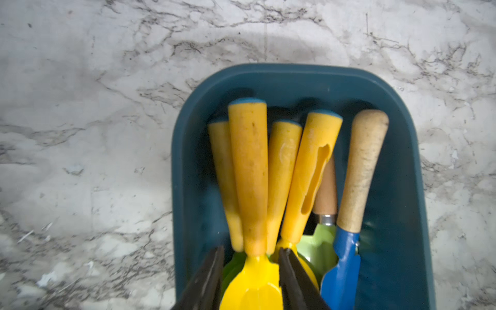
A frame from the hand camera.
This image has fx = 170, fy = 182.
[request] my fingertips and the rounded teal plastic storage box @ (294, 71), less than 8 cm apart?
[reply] nope
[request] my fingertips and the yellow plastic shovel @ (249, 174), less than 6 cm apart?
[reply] yep
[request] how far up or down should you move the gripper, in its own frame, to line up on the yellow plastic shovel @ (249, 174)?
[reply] up 3.0 cm
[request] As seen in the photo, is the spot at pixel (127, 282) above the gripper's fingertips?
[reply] nope
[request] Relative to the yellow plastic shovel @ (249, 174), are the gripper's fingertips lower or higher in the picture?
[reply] lower
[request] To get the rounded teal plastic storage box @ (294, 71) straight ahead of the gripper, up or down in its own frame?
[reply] up
